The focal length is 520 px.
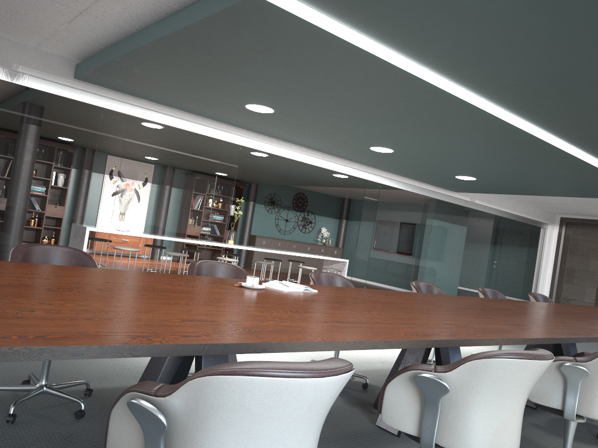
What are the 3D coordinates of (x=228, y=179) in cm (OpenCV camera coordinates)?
(-76, -48, 560)

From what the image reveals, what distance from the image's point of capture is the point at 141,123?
494 cm

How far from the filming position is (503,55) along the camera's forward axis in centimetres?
253

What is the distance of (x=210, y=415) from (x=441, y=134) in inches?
149

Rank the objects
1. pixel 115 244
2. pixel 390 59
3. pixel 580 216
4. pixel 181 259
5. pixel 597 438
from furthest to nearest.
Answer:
pixel 580 216, pixel 181 259, pixel 115 244, pixel 597 438, pixel 390 59

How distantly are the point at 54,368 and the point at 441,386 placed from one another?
2405 mm

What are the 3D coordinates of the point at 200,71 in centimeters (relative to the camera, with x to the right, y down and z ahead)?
(-69, -106, 361)

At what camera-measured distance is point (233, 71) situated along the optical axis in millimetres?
3489

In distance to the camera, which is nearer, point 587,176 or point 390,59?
point 390,59

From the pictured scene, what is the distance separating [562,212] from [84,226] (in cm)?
855

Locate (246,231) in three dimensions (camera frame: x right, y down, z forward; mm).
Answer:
(-1263, 190, 12513)

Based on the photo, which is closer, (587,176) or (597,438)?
(597,438)

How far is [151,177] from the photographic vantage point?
5.05 m

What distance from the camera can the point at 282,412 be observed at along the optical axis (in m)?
1.03

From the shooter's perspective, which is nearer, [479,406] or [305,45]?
[479,406]

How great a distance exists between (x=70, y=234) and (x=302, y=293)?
2.77 meters

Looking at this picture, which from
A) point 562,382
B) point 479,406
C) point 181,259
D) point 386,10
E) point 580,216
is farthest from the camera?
point 580,216

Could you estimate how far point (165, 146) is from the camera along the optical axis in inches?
201

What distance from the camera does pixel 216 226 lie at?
219 inches

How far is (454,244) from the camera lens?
8.32 meters

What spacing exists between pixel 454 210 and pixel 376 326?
261 inches

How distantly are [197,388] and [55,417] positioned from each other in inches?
70.0

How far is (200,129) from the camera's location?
5309mm
